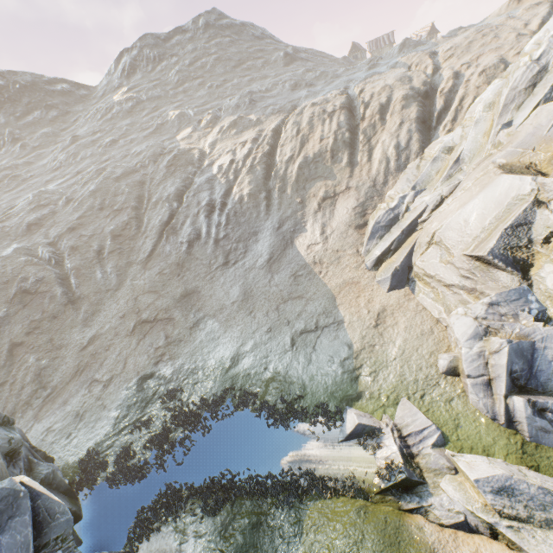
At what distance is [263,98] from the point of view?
49.7 m

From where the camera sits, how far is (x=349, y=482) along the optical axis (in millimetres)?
9719

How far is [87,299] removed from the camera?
24.8m

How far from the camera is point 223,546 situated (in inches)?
344

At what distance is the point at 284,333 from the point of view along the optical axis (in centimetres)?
1709

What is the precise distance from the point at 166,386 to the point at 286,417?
8.12 metres

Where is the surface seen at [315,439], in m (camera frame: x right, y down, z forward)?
(1.63, 6.74, 11.44)

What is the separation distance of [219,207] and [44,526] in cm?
2531

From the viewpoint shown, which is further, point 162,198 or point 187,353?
point 162,198

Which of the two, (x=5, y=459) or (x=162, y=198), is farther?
(x=162, y=198)

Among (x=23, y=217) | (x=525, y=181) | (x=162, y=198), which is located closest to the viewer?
(x=525, y=181)

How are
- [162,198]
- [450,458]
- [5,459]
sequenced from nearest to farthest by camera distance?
[450,458]
[5,459]
[162,198]

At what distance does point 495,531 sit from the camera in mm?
7348

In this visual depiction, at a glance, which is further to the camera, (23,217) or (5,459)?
(23,217)

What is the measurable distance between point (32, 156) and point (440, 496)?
8357cm

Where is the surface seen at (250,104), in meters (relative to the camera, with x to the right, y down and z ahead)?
(-4.57, -29.77, 48.00)

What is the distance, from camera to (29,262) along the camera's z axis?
27.7m

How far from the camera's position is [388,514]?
8.16 meters

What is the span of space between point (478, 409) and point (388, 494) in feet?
14.7

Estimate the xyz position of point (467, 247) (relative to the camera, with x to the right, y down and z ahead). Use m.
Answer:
(9.28, -1.41, 13.46)

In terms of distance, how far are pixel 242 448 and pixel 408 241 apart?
48.4ft

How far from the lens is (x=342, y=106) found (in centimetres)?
3209

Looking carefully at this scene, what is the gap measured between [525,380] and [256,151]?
33141 mm
